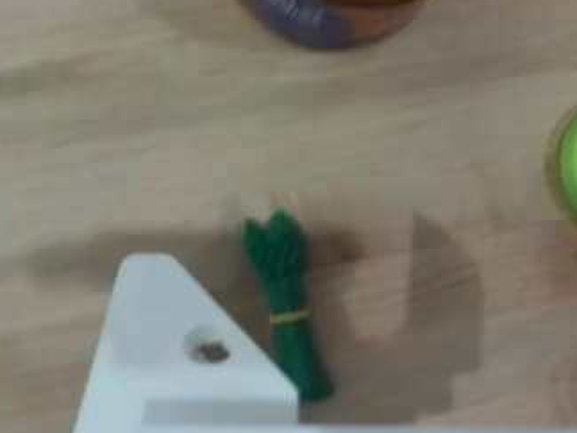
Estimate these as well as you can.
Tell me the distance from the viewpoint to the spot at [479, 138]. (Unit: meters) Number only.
0.334
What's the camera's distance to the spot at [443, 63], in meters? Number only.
0.341
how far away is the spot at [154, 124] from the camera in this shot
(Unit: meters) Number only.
0.308
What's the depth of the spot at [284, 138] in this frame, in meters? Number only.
0.317
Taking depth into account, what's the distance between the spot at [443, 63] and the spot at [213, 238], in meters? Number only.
0.153
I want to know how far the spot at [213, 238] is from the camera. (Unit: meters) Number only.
0.300
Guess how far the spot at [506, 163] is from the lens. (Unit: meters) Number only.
0.334
